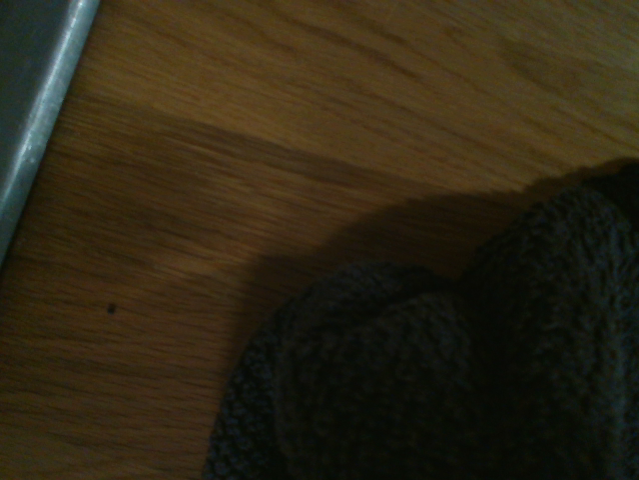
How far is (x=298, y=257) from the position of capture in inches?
7.00

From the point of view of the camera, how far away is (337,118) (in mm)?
183

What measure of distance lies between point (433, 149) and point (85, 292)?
0.111m

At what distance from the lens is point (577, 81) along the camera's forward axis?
7.16 inches

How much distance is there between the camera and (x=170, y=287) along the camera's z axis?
17.8cm

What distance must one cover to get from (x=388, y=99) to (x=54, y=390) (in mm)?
129

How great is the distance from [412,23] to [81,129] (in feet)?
0.345

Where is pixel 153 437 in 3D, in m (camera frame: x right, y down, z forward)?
(-0.047, 0.058, 0.173)

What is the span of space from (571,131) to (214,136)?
10.6cm

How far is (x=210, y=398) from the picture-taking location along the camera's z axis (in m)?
0.174

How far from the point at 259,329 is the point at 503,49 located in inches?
4.35

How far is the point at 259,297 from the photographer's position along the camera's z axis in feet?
0.580

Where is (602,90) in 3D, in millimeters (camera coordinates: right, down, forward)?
(84, -43, 181)

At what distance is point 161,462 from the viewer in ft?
0.565

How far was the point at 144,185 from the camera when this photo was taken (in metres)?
0.181

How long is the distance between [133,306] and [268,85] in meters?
0.077

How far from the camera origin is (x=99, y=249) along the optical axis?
17.9 cm

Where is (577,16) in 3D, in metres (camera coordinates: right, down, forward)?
(0.077, -0.066, 0.184)
